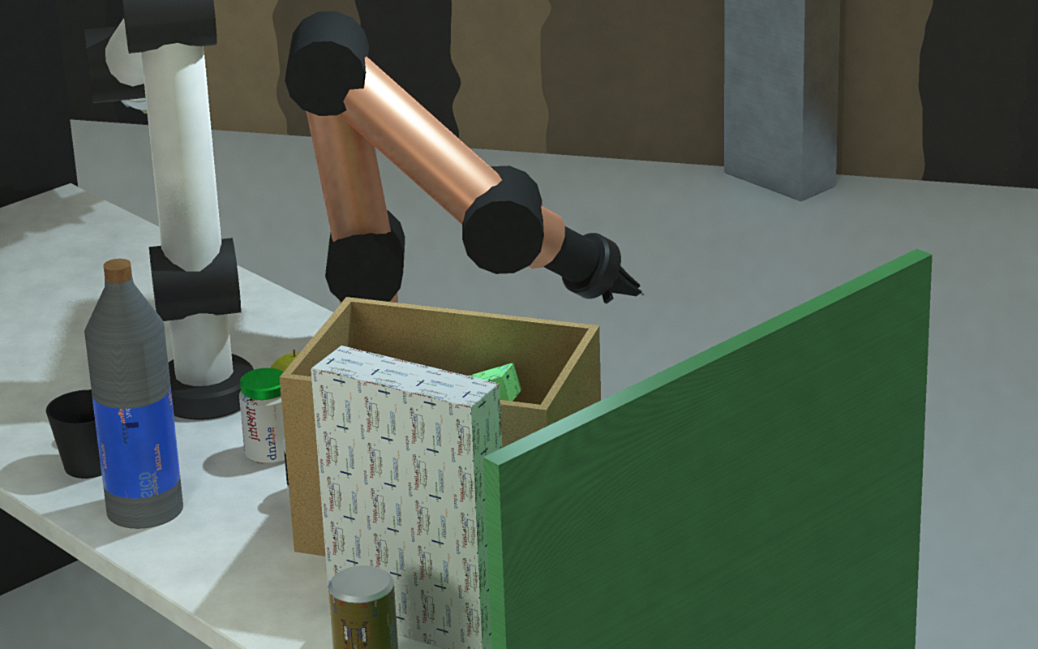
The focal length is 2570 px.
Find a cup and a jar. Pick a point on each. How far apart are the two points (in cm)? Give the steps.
Cup: pixel (75, 433), depth ≈ 298.5 cm
Jar: pixel (262, 415), depth ≈ 300.4 cm
Offset across the image ≈ 21.5 cm
Depth offset = 300.4 − 298.5 = 1.9 cm
Distance = √(offset across the image² + depth offset²) = √(21.5² + 1.9²) = 21.6 cm
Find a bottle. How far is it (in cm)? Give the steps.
Location: (132, 404)
Opposite edges: (116, 258), (147, 528)
Apparent span = √((147 − 116)² + (528 − 258)²) = 272 px
Real span ≈ 31.9 cm
Distance = focal length × real span / apparent span = 2570 × 31.9 / 272 = 301.4 cm
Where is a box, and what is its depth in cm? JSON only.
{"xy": [409, 487], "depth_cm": 261.1}
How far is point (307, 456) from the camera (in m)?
2.799
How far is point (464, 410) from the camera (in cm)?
253.2
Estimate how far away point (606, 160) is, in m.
5.399
